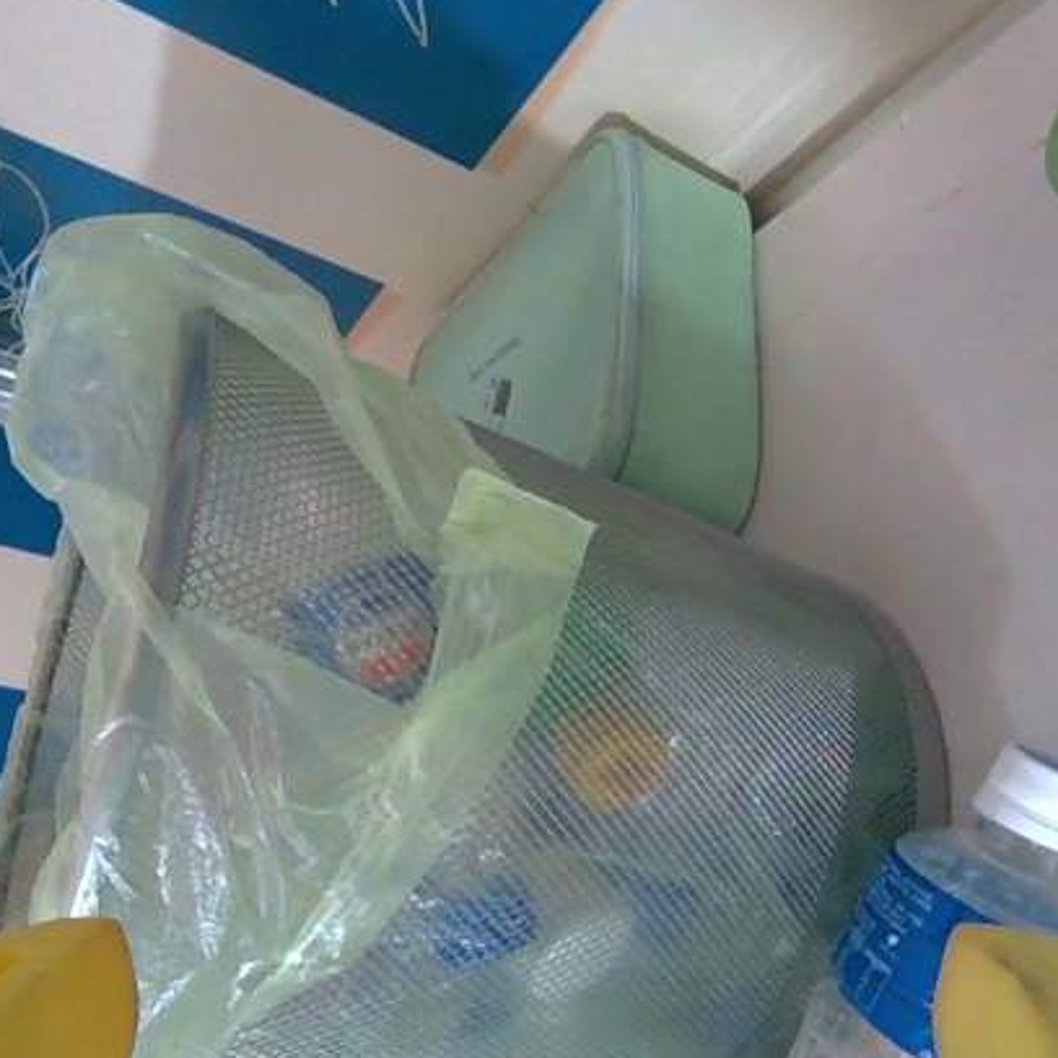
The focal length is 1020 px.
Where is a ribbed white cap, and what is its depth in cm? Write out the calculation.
Location: (1041, 802)
Edges: (1023, 836), (1057, 769)
Span in pixels = sqrt((1057 - 1023)^2 + (836 - 769)^2) = 75 px
Physical span ≈ 2.1 cm
Distance = focal length * physical span / span in pixels = 1020 * 2.1 / 75 = 28.6 cm
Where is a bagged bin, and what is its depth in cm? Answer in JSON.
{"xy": [455, 768], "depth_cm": 24.5}
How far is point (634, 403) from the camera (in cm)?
45.4
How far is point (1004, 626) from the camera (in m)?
0.355
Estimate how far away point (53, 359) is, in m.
0.226
